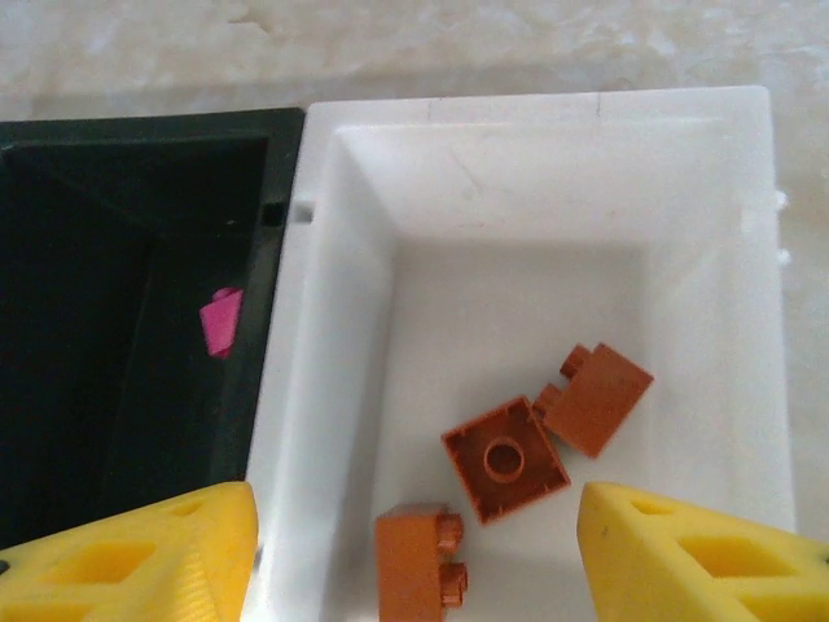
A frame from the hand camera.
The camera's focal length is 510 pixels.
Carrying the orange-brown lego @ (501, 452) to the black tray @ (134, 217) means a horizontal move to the left in the frame.
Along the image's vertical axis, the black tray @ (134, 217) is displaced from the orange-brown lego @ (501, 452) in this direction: up.
